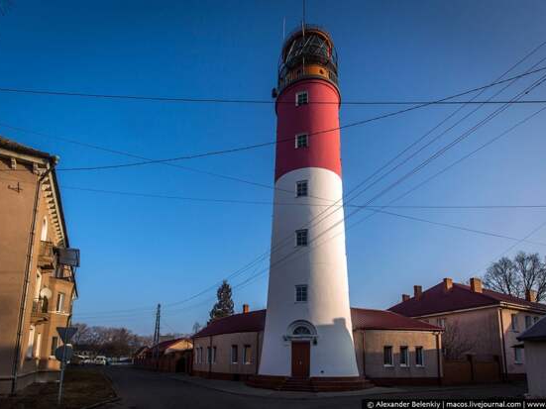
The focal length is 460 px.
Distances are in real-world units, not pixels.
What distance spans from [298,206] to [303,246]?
2412 mm

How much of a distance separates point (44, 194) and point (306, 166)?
14.1 meters

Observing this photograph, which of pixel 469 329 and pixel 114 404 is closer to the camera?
pixel 114 404

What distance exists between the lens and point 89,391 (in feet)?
72.8

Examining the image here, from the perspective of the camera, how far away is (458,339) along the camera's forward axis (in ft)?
126

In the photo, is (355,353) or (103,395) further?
(355,353)

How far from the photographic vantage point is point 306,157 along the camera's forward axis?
2747 cm

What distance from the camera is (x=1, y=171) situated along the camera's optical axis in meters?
18.6

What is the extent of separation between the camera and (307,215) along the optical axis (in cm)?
2659

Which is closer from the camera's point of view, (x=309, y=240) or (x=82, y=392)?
(x=82, y=392)

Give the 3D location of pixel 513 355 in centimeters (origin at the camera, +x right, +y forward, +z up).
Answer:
(1857, 3504, -1160)

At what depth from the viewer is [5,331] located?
17.4 meters

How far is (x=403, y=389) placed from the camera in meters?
25.2

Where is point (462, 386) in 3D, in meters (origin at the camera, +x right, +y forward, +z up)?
(11.97, 28.77, -11.52)

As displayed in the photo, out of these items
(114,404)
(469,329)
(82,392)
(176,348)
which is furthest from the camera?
(176,348)

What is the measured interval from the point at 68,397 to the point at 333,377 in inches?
503

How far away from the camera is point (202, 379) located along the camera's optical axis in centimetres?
3523

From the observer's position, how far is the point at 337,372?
24241 millimetres

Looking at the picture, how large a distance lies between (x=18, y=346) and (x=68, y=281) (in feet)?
45.0

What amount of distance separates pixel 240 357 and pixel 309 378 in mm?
9599

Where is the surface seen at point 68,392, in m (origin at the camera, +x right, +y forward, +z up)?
(-9.28, 20.86, -8.57)

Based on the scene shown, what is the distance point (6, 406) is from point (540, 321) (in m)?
21.1

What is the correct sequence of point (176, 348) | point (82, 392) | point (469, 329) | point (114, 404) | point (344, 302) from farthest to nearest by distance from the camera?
point (176, 348), point (469, 329), point (344, 302), point (82, 392), point (114, 404)
